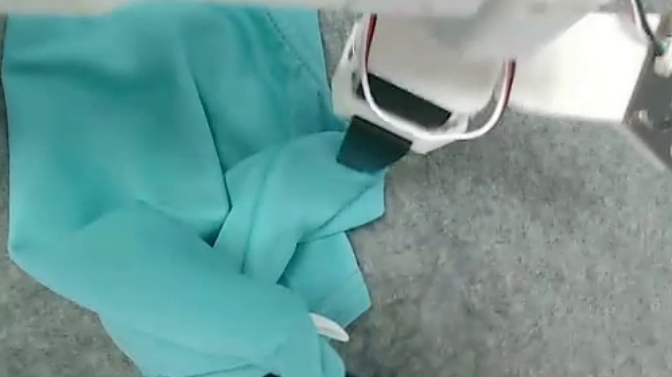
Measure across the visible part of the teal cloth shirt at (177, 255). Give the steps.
Actual size ≈ 14.9 cm
Edges: (17, 262), (351, 249)
Apparent size = √((351 − 17)² + (262 − 249)²) = 334 px
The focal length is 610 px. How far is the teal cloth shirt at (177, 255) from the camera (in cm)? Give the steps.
Distance = focal length × actual size ÷ apparent size = 610 × 14.9 ÷ 334 = 27.2 cm
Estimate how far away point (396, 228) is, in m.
0.325
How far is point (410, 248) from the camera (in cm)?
32.9
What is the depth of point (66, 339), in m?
0.259
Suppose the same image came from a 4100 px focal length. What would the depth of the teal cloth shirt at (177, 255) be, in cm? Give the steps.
Distance = focal length × actual size ÷ apparent size = 4100 × 14.9 ÷ 334 = 182.9 cm
